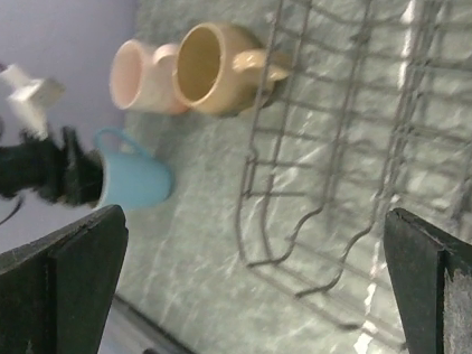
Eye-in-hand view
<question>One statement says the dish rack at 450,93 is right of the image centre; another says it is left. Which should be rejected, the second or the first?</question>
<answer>the second</answer>
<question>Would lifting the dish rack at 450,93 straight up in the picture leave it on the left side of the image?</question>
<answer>no</answer>
